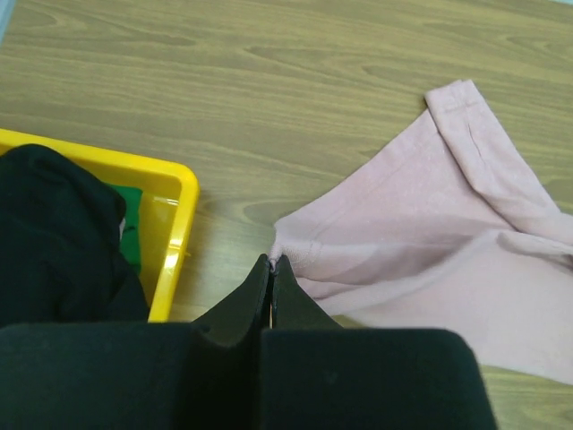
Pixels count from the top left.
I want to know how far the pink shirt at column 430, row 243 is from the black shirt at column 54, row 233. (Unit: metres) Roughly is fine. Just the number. 0.30
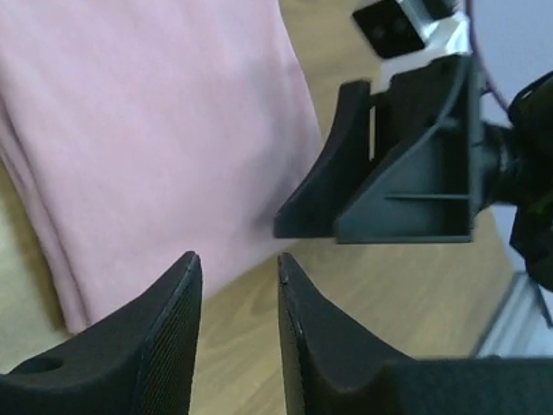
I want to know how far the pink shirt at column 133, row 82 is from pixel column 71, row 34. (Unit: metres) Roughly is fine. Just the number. 0.04
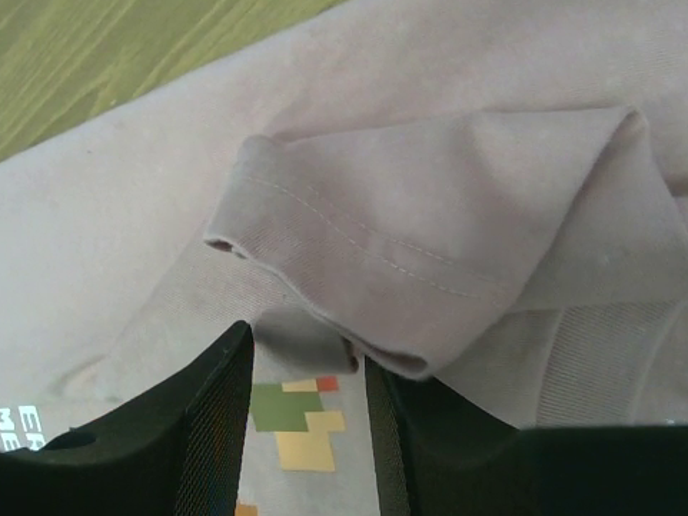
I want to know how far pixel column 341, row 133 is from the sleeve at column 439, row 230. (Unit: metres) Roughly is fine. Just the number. 0.04
